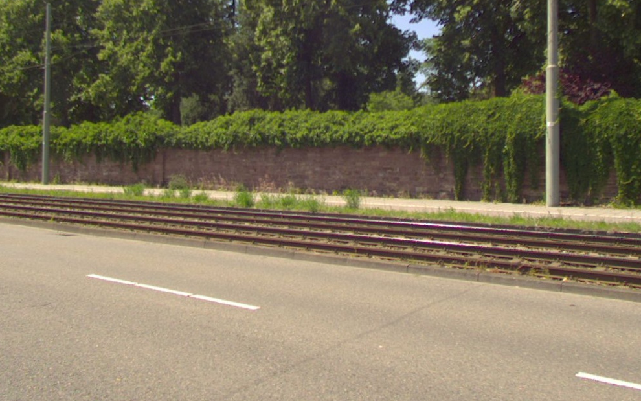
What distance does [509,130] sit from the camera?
20040 millimetres

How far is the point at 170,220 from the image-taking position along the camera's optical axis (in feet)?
58.9

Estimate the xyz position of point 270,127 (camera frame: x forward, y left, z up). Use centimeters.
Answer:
(2594, 203, 286)

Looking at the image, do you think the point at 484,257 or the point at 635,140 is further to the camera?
the point at 635,140

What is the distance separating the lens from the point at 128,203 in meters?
23.3

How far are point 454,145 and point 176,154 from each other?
46.5 feet

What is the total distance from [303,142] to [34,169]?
20.8m

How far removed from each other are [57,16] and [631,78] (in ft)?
111

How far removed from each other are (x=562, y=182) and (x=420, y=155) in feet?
15.6

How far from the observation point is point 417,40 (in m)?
27.0

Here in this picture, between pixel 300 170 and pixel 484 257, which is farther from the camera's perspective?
pixel 300 170

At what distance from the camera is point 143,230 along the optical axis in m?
14.4

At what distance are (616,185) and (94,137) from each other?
80.6ft

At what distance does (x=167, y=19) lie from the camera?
33339mm

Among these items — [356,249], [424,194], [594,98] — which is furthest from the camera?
[424,194]

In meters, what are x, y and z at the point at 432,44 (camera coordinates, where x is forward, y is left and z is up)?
(31.98, -5.54, 7.54)

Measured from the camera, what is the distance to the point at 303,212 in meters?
18.6

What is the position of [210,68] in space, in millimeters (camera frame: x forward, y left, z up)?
(38762, 6763, 7837)

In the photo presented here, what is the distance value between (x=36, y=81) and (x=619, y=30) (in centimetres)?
3389

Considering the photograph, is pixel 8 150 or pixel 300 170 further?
pixel 8 150

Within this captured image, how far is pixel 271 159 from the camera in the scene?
26322 millimetres

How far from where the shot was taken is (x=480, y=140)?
20620 millimetres

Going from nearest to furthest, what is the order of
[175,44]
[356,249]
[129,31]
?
[356,249] → [175,44] → [129,31]
